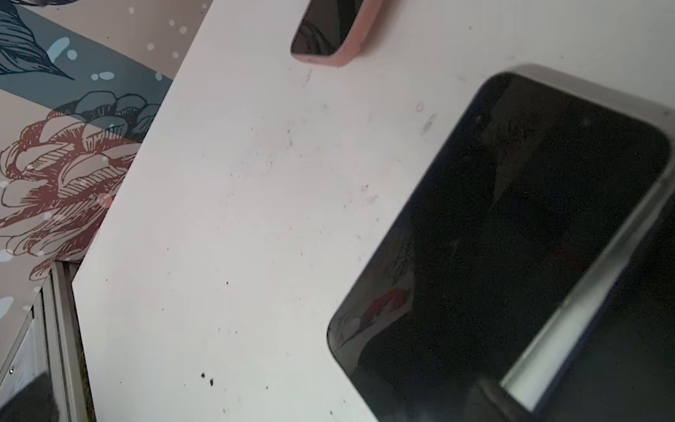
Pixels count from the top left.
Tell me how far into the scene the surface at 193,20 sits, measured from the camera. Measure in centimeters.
44.8 cm

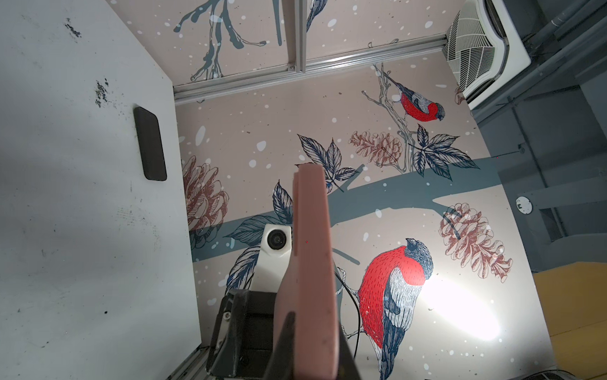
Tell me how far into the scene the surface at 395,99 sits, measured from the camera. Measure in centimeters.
79.8 cm

